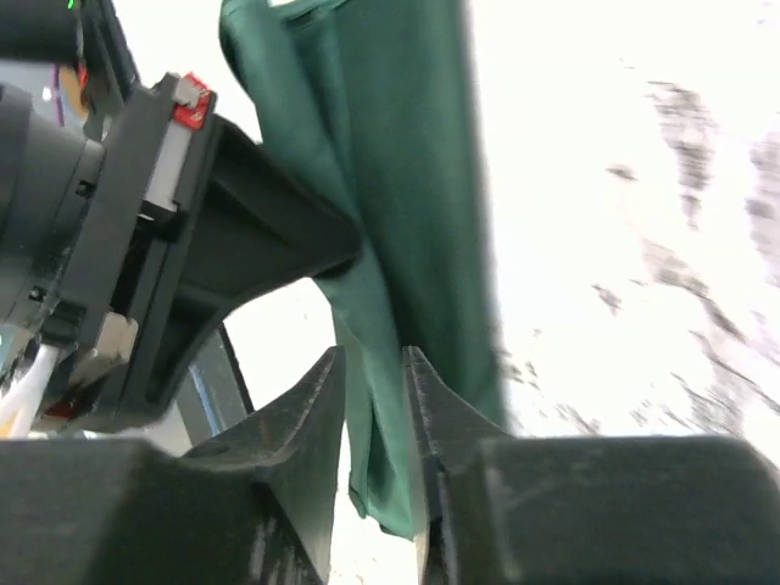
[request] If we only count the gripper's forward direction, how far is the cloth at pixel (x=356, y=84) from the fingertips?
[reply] Depth-wise, along the approach, the cloth at pixel (x=356, y=84) lies in front of the fingers by 10.6 cm.
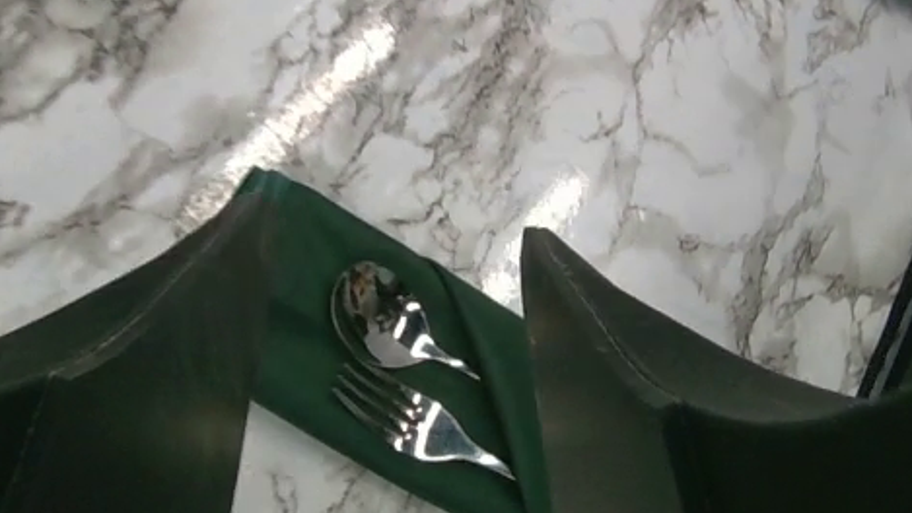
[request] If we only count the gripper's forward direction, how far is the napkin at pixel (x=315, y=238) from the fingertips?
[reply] Depth-wise, along the approach, the napkin at pixel (x=315, y=238) lies in front of the fingers by 7.7 cm.
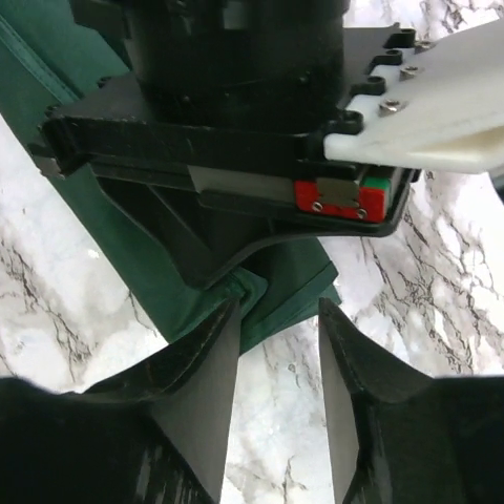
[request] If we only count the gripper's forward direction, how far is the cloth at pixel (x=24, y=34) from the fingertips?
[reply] Depth-wise, along the approach, the cloth at pixel (x=24, y=34) lies in front of the fingers by 11.1 cm.
